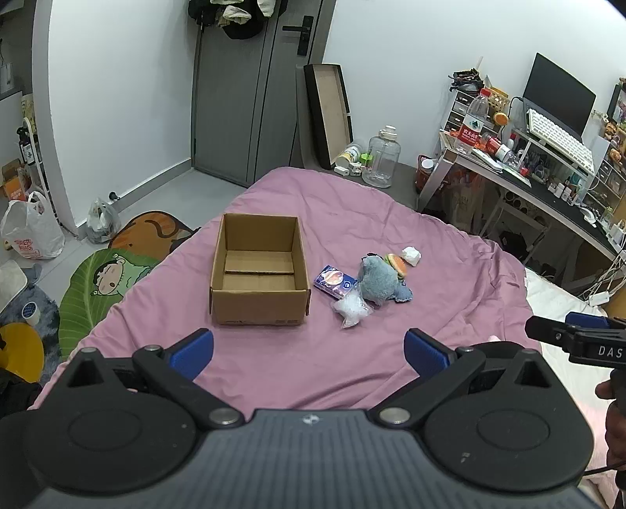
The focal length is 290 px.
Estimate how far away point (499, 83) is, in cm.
86.5
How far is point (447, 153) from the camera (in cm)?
76.6
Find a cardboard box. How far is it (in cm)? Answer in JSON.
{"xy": [259, 278], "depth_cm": 57.1}
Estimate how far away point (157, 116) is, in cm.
130.7
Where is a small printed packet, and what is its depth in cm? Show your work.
Position in the image: (331, 281)
Opposite edges: (328, 294), (341, 271)
Apparent size = √((341 − 328)² + (294 − 271)²) = 26 px
Physical size ≈ 5.5 cm
Depth = focal length × physical size / apparent size = 290 × 5.5 / 26 = 61.3 cm
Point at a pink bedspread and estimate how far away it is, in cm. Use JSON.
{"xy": [468, 289], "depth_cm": 65.0}
